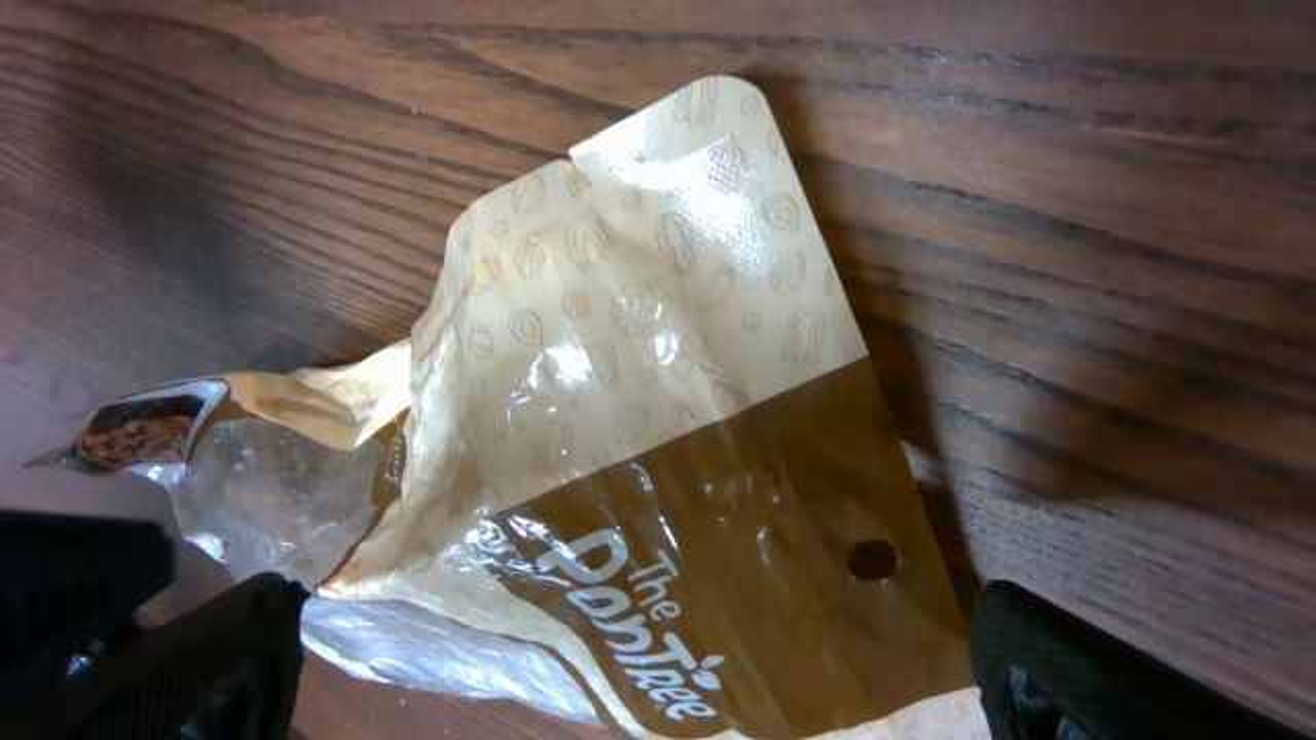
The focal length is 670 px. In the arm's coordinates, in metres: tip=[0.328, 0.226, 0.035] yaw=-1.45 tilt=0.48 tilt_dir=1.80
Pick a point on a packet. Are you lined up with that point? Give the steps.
Packet: at (582, 496)
Where the gripper would land: (689, 555)
Error right in the picture ≈ -0.017 m
Error up in the picture ≈ 0.008 m
Picture right, in the arm's axes = (cos(yaw), sin(yaw)) = (cos(-1.45), sin(-1.45)) = (0.121, -0.993)
Picture up, in the arm's axes = (-sin(yaw), cos(yaw)) = (0.993, 0.121)
Move = error right × picture right + error up × picture up = -0.017 × (0.121, -0.993) + 0.008 × (0.993, 0.121) = (0.006, 0.018) m
Goal = tip + move = (0.328, 0.226) + (0.006, 0.018) = (0.334, 0.244) m
Length of the move = √(0.006² + 0.018²) = 0.019 m
Lined up (within 0.02 m)? 0.019 < 0.02, so yes
